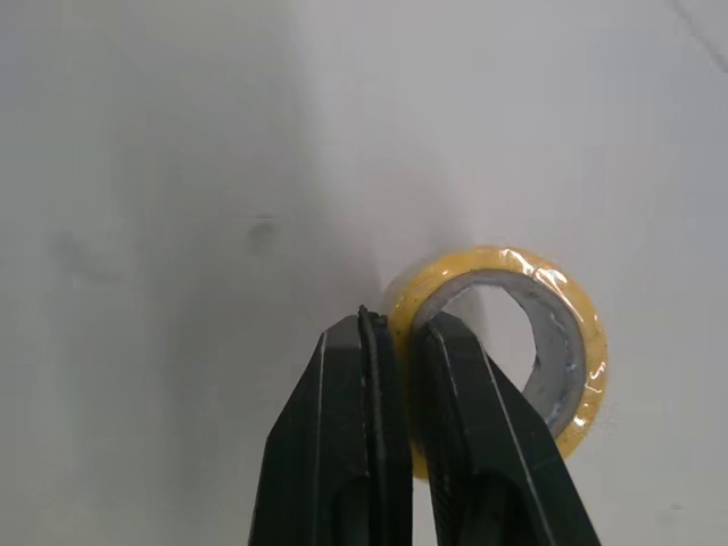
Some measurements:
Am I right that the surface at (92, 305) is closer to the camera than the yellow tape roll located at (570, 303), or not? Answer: no
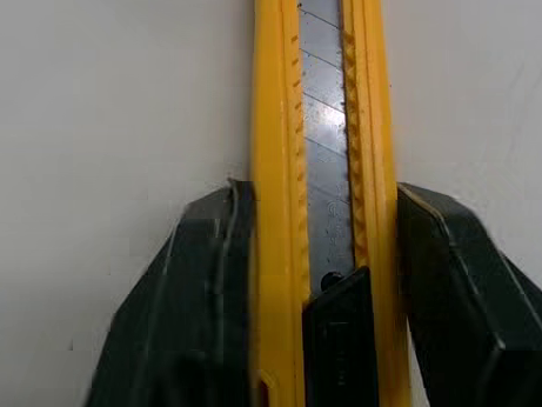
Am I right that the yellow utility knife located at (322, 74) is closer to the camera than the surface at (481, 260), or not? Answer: no
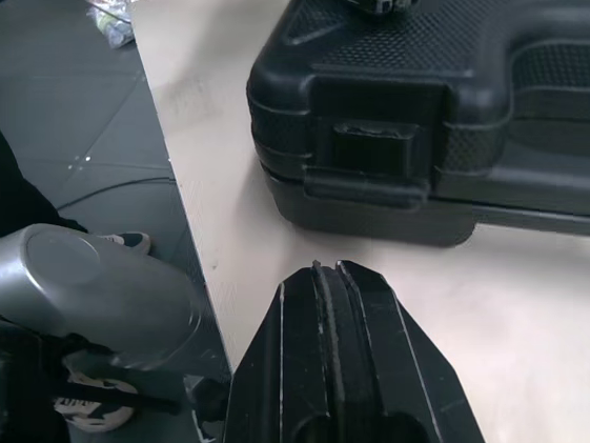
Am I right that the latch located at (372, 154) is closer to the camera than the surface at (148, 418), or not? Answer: yes
